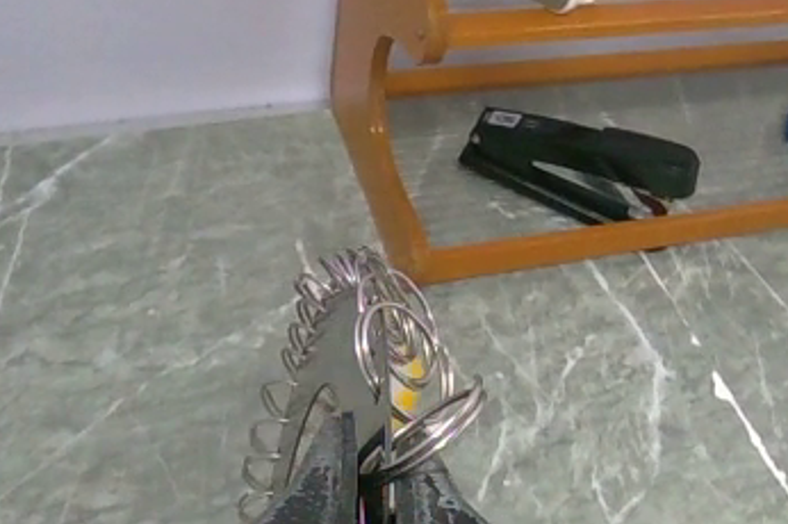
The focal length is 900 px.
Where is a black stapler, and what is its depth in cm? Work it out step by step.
Pixel: (600, 174)
Edge pixels: (463, 152), (692, 191)
Size in the image = √((692 - 463)² + (191 - 152)²) = 232 px
Physical size ≈ 15.2 cm
Depth = focal length · physical size / size in the image = 900 · 15.2 / 232 = 59.0 cm
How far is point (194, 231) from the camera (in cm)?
55.9
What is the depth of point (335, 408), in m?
0.153
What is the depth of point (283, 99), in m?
0.641
